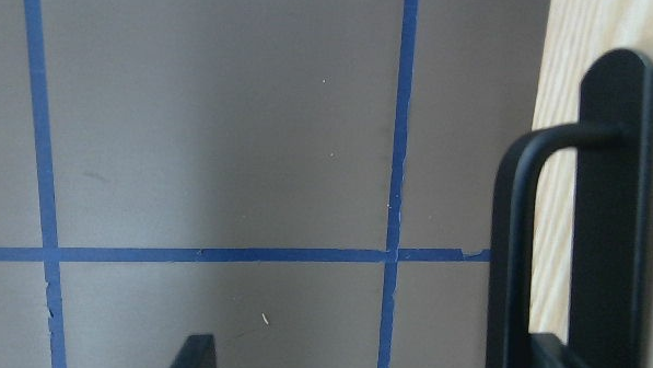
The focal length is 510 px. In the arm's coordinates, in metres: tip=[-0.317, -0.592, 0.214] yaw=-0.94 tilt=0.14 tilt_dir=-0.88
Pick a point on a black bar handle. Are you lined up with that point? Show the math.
Black bar handle: pixel (509, 291)
Spot straight below the gripper: (313, 220)
Gap right in the image ≈ 0.033 m
Gap up in the image ≈ 0.024 m (as if seen from straight overhead; perspective puts the point's pixel below the landing spot)
Image right, in the arm's axes = (cos(yaw), sin(yaw)) = (cos(-0.94), sin(-0.94)) = (0.590, -0.808)
Image up, in the arm's axes = (-sin(yaw), cos(yaw)) = (0.808, 0.590)
Move = gap right × image right + gap up × image up = 0.033 × (0.590, -0.808) + 0.024 × (0.808, 0.590) = (0.039, -0.013) m
Goal = tip + move = (-0.317, -0.592) + (0.039, -0.013) = (-0.278, -0.605) m
Length of the move = √(0.039² + (-0.013)²) = 0.041 m
Lined up (within 0.02 m)? 0.041 ≥ 0.02, so no
